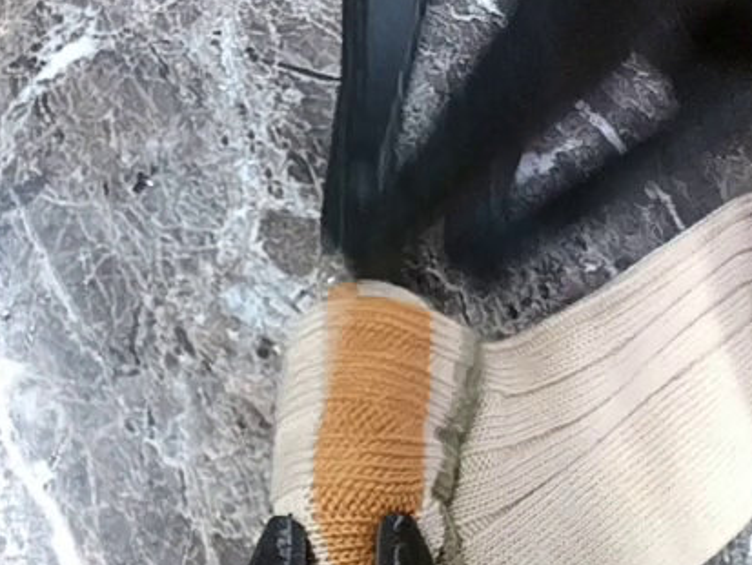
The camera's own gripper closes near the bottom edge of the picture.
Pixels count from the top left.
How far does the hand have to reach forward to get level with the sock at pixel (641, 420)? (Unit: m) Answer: 0.034
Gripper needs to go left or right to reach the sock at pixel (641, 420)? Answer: right
